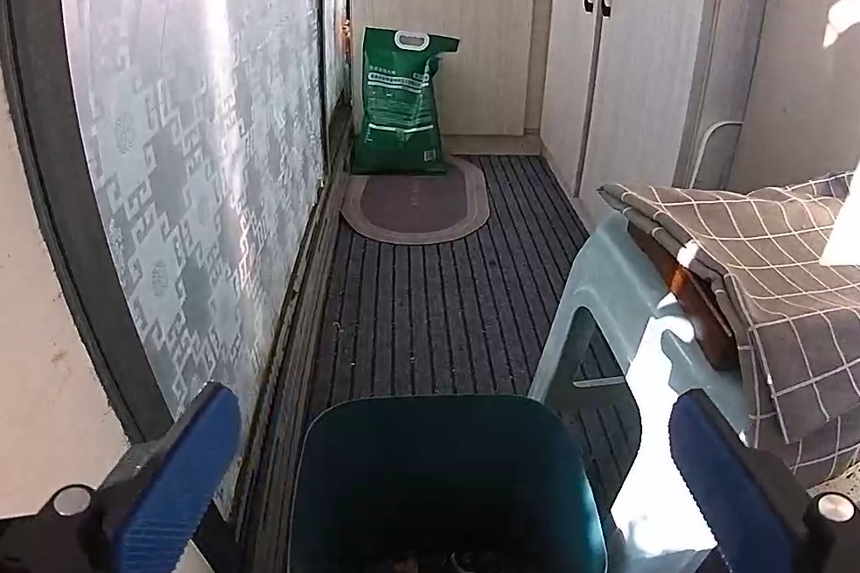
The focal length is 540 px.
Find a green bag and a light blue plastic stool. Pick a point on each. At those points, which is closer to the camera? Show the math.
Green bag: at (399, 138), depth ≈ 148.6 cm
Light blue plastic stool: at (618, 292), depth ≈ 39.8 cm
Compare the depths: 39.8 < 148.6
Answer: light blue plastic stool
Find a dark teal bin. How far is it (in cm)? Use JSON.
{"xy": [394, 474], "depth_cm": 49.0}
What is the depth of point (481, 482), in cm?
50.4
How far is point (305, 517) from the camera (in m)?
0.363
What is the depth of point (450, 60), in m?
1.533
